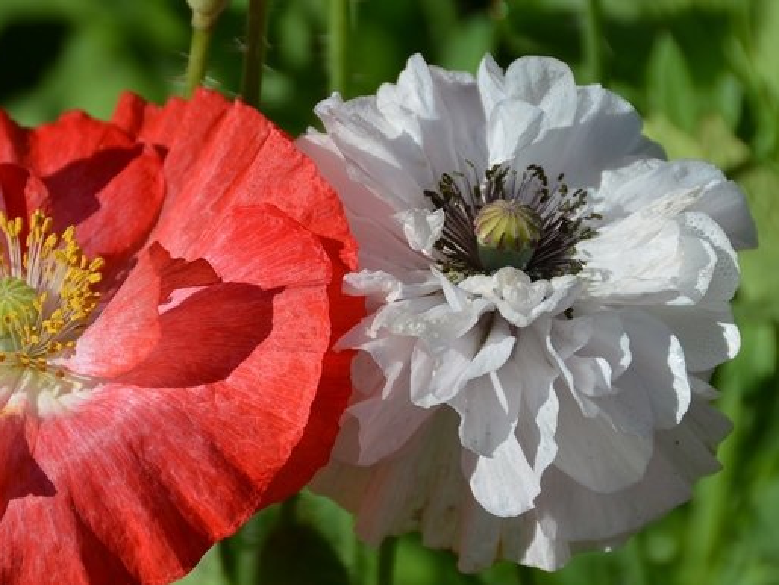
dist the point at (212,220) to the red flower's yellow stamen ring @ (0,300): 1.2 inches
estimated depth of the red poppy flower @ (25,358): 12.4 inches
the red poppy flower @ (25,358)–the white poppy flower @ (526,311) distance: 2.4 inches
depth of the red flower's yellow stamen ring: 12.6 inches
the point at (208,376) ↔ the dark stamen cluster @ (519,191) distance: 1.8 inches
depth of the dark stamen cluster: 12.3 inches
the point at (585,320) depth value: 11.5 inches
